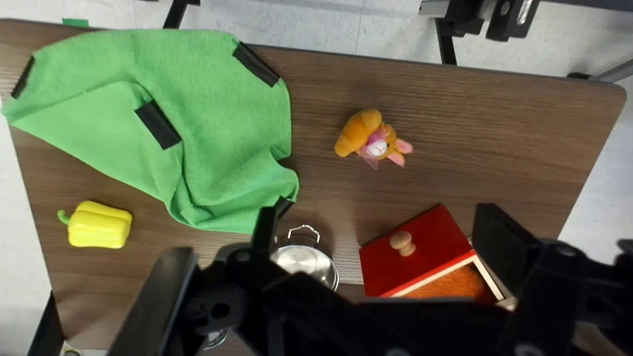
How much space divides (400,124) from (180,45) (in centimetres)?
23.2

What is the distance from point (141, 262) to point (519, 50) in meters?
1.14

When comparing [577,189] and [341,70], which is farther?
[577,189]

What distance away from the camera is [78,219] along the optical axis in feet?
1.32

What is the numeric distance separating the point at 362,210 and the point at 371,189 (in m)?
0.03

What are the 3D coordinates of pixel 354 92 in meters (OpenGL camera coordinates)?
(0.039, 0.087, -0.366)

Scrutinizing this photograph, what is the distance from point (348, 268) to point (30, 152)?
390 mm

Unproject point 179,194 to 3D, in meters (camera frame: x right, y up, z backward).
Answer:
(-0.151, -0.017, -0.400)

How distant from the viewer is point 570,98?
14.39 inches

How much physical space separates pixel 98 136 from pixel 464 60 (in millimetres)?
1028

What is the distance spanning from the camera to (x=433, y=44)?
1069 mm

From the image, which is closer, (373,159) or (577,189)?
(373,159)

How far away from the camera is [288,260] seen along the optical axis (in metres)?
0.46

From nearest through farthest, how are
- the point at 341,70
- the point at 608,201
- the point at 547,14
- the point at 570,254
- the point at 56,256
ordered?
the point at 570,254 → the point at 341,70 → the point at 56,256 → the point at 547,14 → the point at 608,201

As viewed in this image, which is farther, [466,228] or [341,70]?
[466,228]

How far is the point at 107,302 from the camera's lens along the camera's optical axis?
499mm

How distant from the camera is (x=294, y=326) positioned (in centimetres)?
8.8

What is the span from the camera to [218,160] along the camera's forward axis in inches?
15.66

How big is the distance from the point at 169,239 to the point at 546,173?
44.6 cm

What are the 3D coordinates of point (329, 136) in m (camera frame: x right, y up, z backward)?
(0.013, 0.045, -0.386)

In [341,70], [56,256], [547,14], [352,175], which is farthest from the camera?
[547,14]

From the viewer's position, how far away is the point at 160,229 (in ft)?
1.44

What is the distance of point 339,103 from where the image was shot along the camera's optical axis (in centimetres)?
37.1
